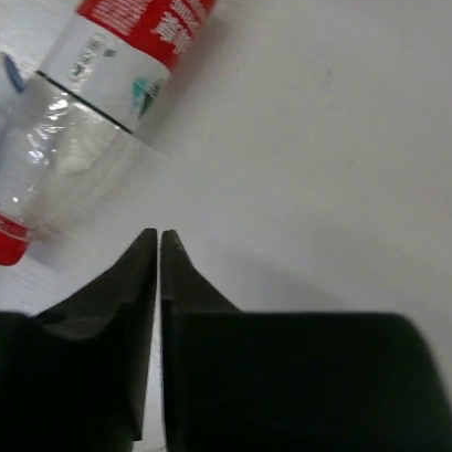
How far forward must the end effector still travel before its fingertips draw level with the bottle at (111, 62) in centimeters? 10.4 centimeters
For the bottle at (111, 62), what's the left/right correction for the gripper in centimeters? Left: 2.7 centimeters
